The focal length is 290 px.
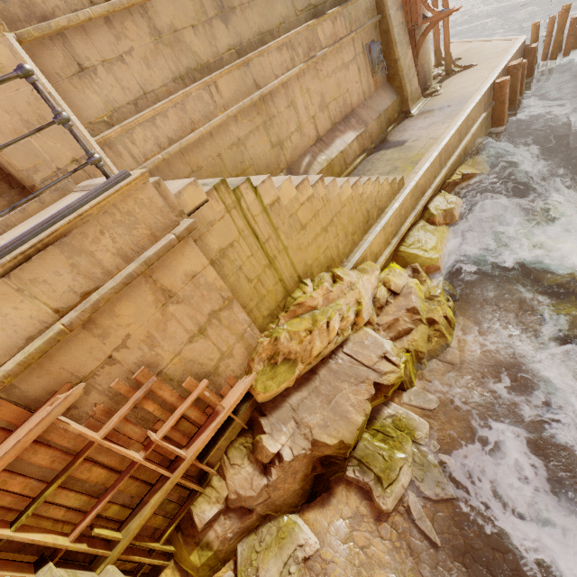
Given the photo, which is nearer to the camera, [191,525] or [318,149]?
[191,525]

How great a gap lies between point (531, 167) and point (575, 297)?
659 cm

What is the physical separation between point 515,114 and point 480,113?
10.7 feet

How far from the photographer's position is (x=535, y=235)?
700 cm

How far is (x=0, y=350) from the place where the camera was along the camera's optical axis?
2465 mm

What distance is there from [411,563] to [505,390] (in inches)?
115

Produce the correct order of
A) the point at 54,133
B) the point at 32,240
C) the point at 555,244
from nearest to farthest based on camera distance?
the point at 32,240, the point at 54,133, the point at 555,244

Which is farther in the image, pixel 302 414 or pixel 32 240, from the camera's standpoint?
pixel 302 414

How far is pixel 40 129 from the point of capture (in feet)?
7.96

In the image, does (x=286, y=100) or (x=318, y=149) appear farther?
(x=318, y=149)

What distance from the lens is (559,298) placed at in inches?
224

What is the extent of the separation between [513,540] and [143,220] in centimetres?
599

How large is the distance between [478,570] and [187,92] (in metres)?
8.81

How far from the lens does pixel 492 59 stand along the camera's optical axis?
1162cm

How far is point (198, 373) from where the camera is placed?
3.96 m

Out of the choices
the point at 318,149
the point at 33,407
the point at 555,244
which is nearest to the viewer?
the point at 33,407

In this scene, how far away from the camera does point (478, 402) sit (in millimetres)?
4793

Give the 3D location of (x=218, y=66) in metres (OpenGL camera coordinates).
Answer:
(-1.50, 4.77, -6.19)

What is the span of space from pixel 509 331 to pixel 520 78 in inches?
450

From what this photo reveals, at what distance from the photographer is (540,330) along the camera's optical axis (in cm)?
531

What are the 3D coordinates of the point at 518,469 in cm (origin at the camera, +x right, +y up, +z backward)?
(330, -259, -414)

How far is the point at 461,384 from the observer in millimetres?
5027

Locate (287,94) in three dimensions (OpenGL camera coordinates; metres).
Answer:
(-0.03, 4.97, -7.38)
